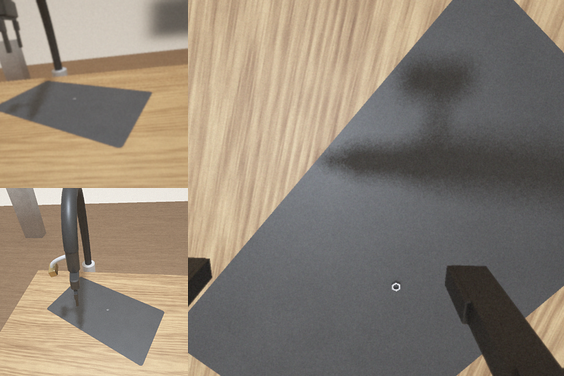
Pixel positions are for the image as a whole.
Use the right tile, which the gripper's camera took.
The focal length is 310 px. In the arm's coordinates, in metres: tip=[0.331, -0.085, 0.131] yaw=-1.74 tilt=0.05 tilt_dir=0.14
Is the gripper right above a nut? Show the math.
Nut: pixel (397, 288)
Where the gripper would land: (351, 173)
Offset right in the picture ≈ 0.058 m
Offset up in the picture ≈ -0.135 m
Picture right, in the arm's axes = (cos(yaw), sin(yaw)) = (cos(-1.74), sin(-1.74)) = (-0.168, -0.986)
Picture up, in the arm's axes = (-sin(yaw), cos(yaw)) = (0.986, -0.168)
Move = offset right × picture right + offset up × picture up = 0.058 × (-0.168, -0.986) + (-0.135) × (0.986, -0.168) = (-0.143, -0.035) m
Target = tip + move = (0.331, -0.085) + (-0.143, -0.035) = (0.188, -0.120) m
Length of the move = √((-0.143)² + (-0.035)²) = 0.147 m
Lined up (within 0.02 m)? 0.147 ≥ 0.02, so no
